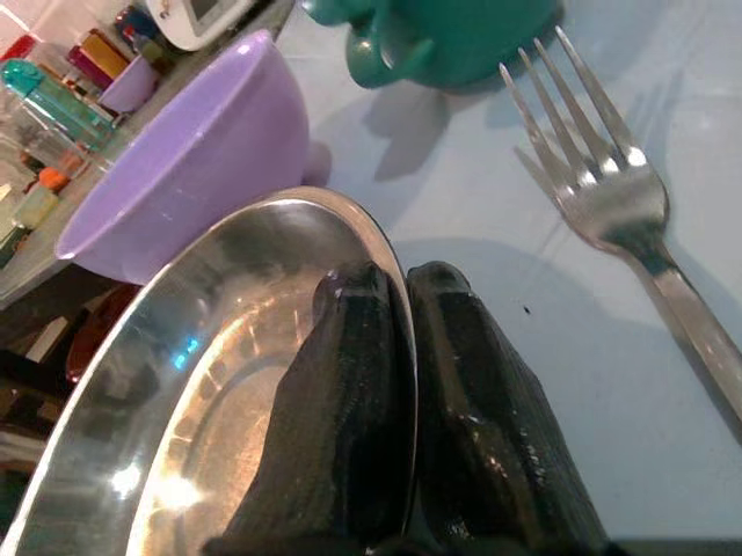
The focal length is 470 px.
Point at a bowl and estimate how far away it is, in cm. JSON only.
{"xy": [227, 144], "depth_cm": 16.3}
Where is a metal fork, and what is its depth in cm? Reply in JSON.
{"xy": [609, 194], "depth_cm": 11.2}
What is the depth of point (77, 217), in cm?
23.9
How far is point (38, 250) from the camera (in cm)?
71.6
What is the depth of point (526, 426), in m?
0.063
